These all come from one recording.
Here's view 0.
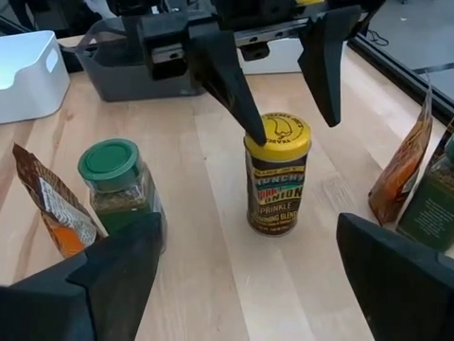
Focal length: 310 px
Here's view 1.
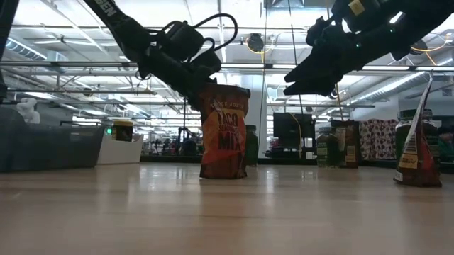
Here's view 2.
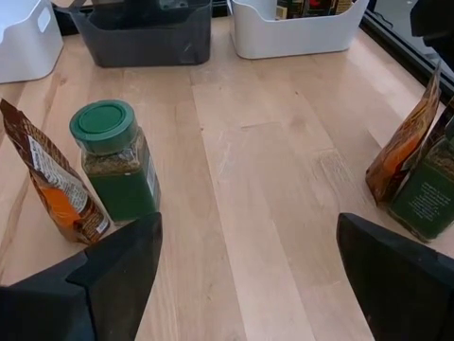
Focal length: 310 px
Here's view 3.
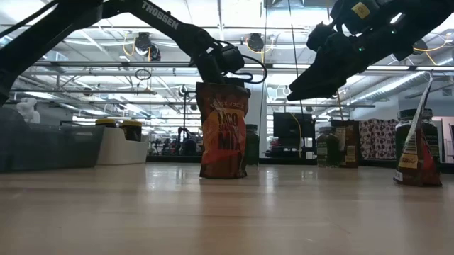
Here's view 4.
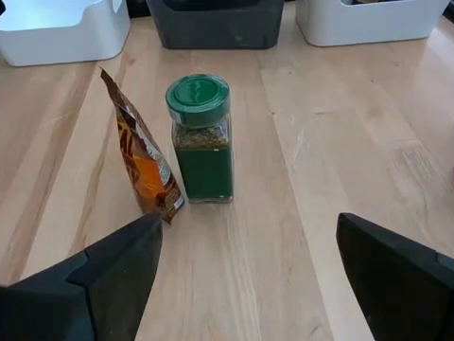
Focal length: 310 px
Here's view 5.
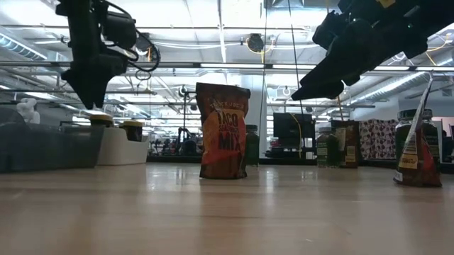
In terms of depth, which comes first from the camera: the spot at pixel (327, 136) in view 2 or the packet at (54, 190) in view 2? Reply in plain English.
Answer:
Closer: the packet at (54, 190) in view 2
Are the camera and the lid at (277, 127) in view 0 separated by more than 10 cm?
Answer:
yep
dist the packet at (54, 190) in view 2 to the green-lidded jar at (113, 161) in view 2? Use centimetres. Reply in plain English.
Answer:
I'd say 4.4 cm.
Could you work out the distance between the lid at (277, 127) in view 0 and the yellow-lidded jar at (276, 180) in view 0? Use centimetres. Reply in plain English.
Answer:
Estimated: 4.0 cm.
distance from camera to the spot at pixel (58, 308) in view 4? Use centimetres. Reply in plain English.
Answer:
That's 5.0 cm.
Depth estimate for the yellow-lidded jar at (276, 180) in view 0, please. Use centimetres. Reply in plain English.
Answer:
Close to 23.6 cm.
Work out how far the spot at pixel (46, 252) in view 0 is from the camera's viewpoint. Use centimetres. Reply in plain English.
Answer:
I'd estimate 29.2 cm.
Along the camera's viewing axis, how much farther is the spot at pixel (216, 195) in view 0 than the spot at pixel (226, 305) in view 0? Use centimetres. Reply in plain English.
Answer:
8.3 cm behind.
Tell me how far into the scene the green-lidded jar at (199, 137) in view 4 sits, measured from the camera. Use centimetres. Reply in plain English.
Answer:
The depth is 21.9 cm.
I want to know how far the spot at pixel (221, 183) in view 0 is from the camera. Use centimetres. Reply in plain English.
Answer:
Roughly 34.3 cm.
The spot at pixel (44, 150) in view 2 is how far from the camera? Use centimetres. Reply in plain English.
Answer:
21.6 cm or so.
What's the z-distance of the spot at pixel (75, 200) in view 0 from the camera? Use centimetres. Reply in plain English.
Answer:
I'd estimate 25.5 cm.
